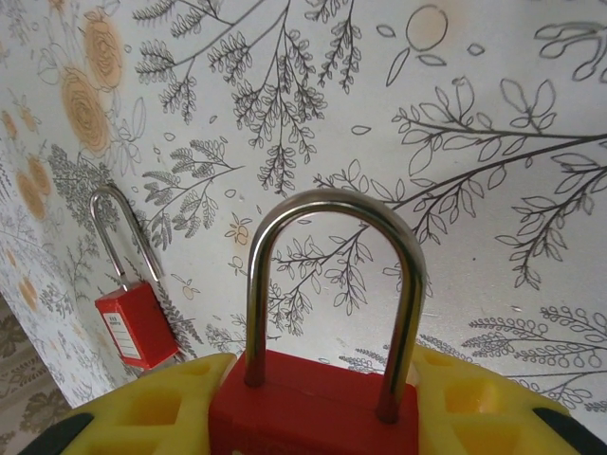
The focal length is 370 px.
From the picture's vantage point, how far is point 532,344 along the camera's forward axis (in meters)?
0.09

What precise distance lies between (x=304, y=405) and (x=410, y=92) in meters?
0.07

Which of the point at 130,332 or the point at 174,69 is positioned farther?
the point at 130,332

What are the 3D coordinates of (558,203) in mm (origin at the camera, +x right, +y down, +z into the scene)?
(53, -5, 77)

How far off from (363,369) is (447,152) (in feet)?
0.27

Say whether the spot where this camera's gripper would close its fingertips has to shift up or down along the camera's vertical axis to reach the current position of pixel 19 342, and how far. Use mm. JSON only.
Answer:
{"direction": "down", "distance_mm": 150}

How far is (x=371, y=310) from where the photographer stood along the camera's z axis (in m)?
0.12

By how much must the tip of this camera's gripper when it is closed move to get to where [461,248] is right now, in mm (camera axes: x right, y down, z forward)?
(38, -30, 1)

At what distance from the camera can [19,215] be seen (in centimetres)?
32.3

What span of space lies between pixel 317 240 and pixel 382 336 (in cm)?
3.8

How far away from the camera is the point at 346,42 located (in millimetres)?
91

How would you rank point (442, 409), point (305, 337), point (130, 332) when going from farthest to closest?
point (130, 332)
point (305, 337)
point (442, 409)

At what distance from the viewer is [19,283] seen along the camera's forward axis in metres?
0.43

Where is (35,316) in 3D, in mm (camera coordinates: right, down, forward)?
(-330, 108, 446)

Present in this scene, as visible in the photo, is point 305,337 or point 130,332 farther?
point 130,332

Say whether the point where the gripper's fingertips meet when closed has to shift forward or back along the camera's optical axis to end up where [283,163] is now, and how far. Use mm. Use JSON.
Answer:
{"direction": "forward", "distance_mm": 25}

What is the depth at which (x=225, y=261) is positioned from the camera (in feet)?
0.52

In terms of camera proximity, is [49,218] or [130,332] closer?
[130,332]

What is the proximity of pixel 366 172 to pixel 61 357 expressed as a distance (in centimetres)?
50.3

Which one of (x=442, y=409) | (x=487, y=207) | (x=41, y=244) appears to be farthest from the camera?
(x=41, y=244)

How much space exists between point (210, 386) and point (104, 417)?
1.8 centimetres

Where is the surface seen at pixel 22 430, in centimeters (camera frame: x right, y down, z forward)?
(-43.5, 31.2, 56.2)

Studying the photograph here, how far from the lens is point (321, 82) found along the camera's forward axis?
0.10 m

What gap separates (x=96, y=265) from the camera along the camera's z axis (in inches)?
10.06

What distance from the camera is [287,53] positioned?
102 millimetres

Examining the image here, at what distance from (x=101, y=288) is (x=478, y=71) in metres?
0.28

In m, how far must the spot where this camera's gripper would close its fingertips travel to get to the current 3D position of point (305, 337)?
0.05
